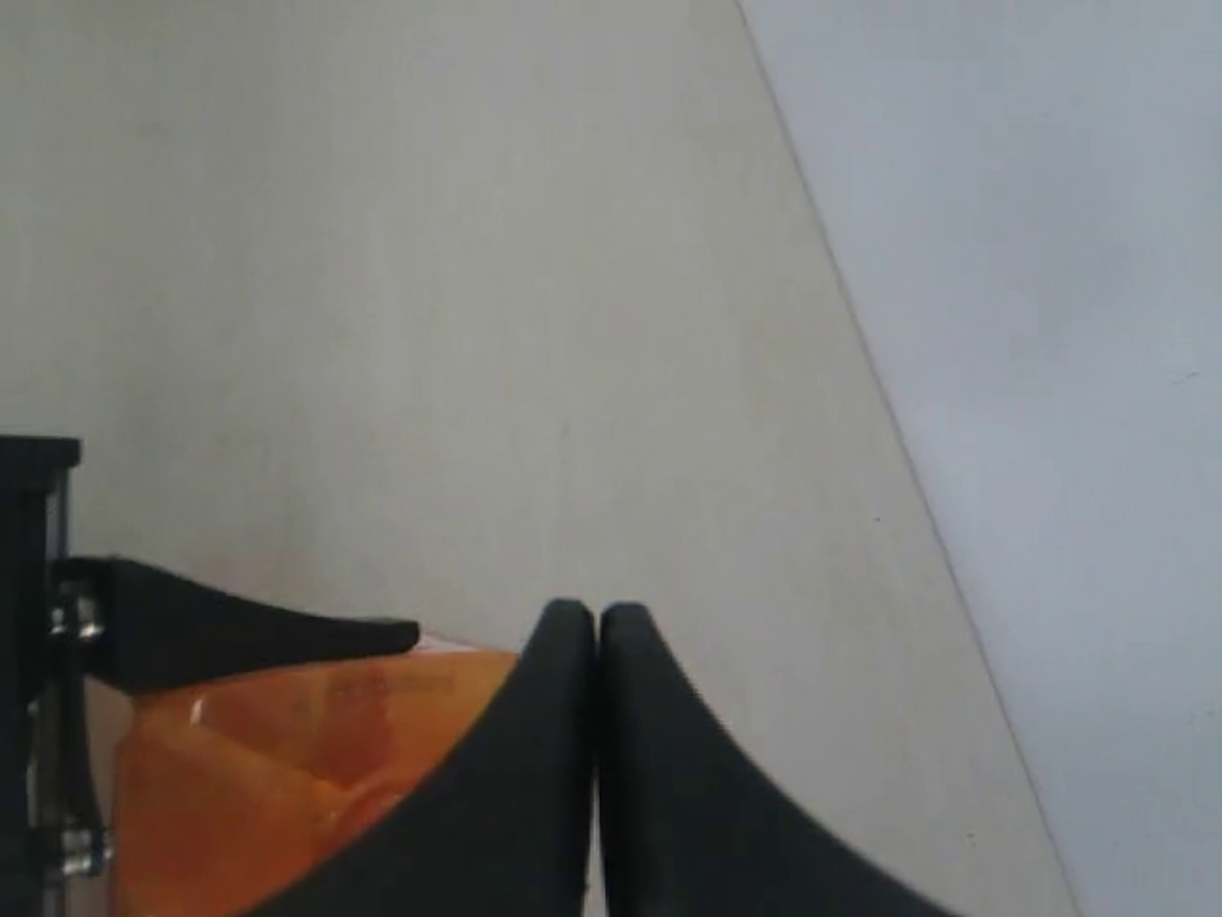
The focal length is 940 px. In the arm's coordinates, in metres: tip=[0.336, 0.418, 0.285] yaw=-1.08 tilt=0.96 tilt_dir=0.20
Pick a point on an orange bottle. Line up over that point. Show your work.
Orange bottle: pixel (304, 765)
Spot straight below the gripper: (310, 862)
Offset right in the picture ≈ -0.027 m
Offset up in the picture ≈ -0.002 m
Picture right, in the arm's axes = (cos(yaw), sin(yaw)) = (cos(-1.08), sin(-1.08)) = (0.471, -0.882)
Picture up, in the arm's axes = (-sin(yaw), cos(yaw)) = (0.882, 0.471)
Move = offset right × picture right + offset up × picture up = -0.027 × (0.471, -0.882) + (-0.002) × (0.882, 0.471) = (-0.014, 0.023) m
New position = tip + move = (0.336, 0.418) + (-0.014, 0.023) = (0.322, 0.441) m
Length of the move = √((-0.014)² + 0.023²) = 0.027 m
Already lined up (within 0.02 m)? 0.027 ≥ 0.02, so no
